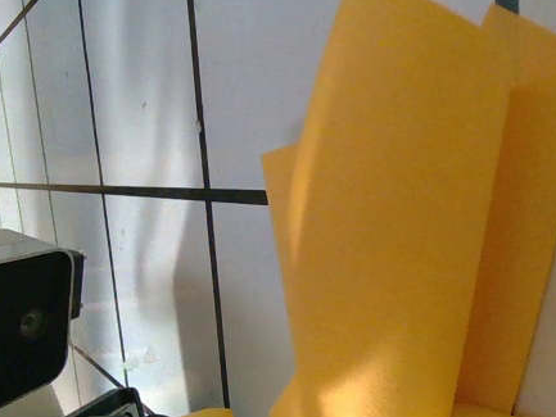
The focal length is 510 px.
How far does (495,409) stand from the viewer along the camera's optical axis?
81 millimetres

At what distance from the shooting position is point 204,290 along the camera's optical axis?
0.169 m

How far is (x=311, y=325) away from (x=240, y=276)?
7.3 cm

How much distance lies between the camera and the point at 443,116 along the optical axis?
67mm

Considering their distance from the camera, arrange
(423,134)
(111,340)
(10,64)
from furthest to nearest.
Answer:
1. (10,64)
2. (111,340)
3. (423,134)

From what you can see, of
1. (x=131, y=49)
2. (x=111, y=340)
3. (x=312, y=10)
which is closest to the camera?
(x=312, y=10)

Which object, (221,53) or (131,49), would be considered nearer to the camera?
(221,53)

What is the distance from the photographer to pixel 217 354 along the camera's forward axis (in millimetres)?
168

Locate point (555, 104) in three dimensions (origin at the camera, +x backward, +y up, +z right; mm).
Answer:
(-71, 15, 40)

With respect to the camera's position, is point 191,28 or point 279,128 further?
point 191,28

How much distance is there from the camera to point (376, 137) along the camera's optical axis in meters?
0.069

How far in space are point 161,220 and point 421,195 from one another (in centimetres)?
13.8

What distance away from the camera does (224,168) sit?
0.150m

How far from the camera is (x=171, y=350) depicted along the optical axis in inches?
7.84

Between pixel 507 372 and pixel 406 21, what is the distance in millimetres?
58

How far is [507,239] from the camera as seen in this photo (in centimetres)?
7.8

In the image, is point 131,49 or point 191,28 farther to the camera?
point 131,49

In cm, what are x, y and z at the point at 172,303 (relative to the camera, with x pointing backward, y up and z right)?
(-19.2, -3.6, -3.9)

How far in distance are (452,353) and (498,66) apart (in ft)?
0.136

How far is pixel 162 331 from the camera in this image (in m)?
0.204

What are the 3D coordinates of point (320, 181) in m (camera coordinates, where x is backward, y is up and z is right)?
(-0.073, 0.004, 0.006)

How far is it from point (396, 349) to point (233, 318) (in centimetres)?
8.9
